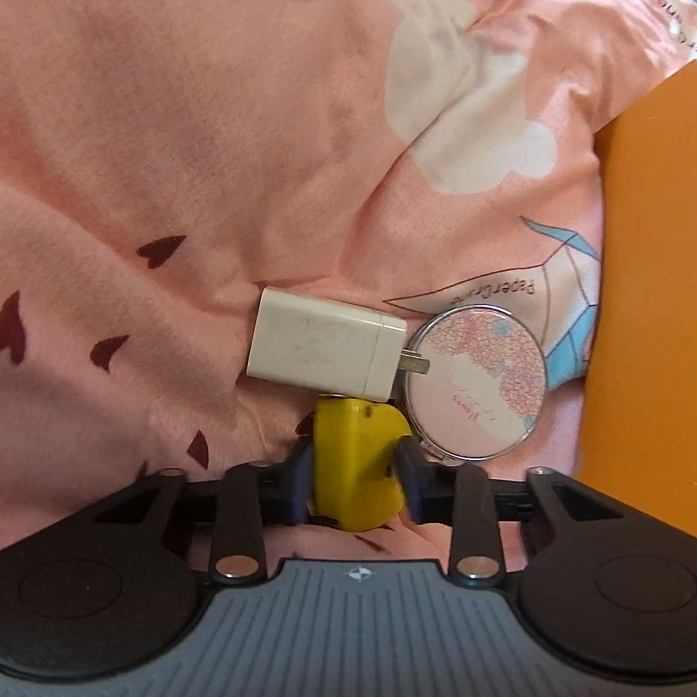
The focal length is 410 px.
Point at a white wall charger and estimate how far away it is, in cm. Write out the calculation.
Pixel: (321, 350)
Endpoints: (331, 393), (350, 305)
Size in pixels = √((350 - 331)² + (393 - 305)²) = 90 px
Actual size ≈ 3.3 cm
Depth = focal length · actual size / size in pixels = 410 · 3.3 / 90 = 15.0 cm
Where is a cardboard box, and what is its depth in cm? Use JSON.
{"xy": [687, 289], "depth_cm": 14.2}
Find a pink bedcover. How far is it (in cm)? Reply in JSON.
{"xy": [136, 147], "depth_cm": 8.5}
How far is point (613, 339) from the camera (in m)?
0.185
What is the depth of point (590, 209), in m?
0.207
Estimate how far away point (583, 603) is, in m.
0.047
